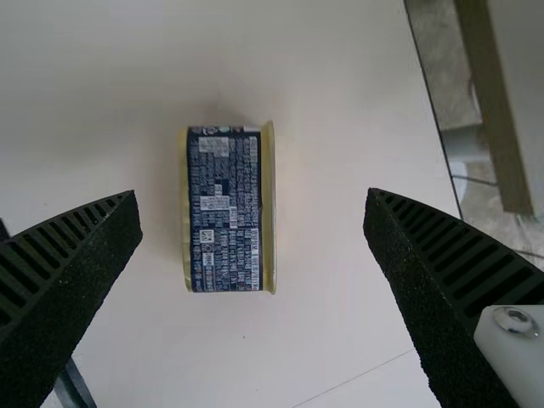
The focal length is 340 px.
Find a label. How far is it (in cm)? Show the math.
Pixel: (223, 155)
Edge pixels: (223, 126), (226, 290)
Apparent size = sqrt((226 - 223)**2 + (290 - 126)**2) = 164 px
True size ~ 8.6 cm
Distance = focal length * true size / apparent size = 340 * 8.6 / 164 = 17.8 cm
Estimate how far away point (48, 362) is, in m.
0.072
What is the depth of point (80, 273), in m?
0.083
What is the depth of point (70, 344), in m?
0.080
